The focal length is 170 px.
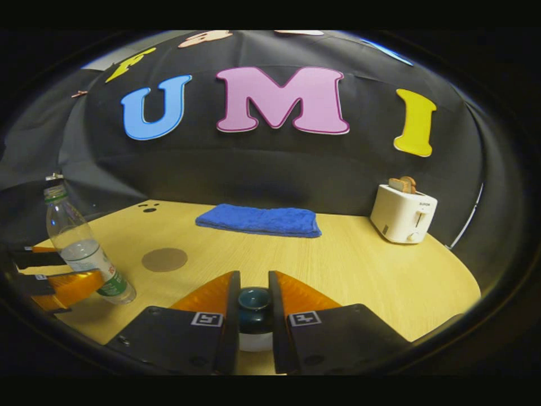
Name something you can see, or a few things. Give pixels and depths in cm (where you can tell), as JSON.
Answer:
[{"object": "round brown coaster", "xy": [164, 259], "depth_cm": 28.1}, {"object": "folded blue towel", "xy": [257, 220], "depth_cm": 47.3}, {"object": "white toaster", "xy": [403, 217]}, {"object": "pale wooden counter", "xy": [370, 270], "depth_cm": 27.6}]

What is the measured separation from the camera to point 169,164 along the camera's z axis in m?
0.53

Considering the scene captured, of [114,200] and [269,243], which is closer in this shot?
[269,243]

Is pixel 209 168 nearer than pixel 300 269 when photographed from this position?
No

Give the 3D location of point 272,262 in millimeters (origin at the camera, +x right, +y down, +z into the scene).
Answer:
(6, 130, 315)

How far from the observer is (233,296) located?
0.298ft

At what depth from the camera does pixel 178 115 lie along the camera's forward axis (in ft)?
1.37

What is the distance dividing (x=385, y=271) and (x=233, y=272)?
325 millimetres

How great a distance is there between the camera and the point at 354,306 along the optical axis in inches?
2.64

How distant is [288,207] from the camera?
1.880 feet

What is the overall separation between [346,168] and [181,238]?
512 mm

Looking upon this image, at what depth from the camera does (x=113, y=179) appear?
50.2 cm

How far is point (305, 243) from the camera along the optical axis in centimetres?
38.8

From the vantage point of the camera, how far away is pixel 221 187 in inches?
22.16

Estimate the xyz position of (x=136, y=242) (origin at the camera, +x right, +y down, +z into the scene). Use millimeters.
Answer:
(-343, 108, 325)

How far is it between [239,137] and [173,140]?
242 millimetres

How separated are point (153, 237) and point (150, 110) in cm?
52.0

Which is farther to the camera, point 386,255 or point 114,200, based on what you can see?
point 114,200
